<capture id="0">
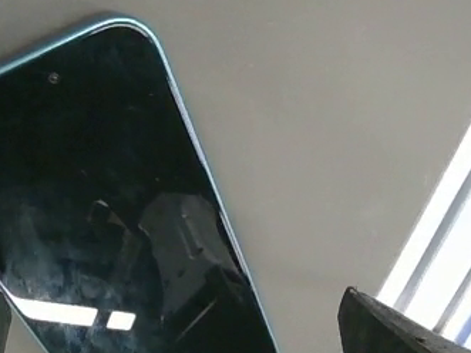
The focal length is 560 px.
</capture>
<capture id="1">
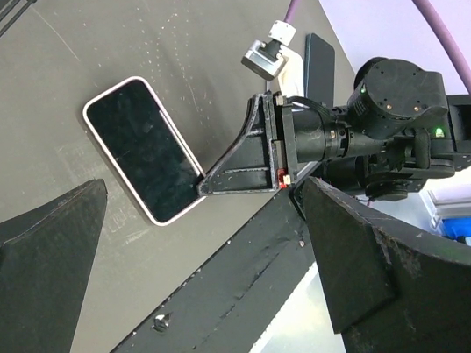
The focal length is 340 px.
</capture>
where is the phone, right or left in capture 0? left
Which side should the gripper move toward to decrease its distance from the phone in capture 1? left
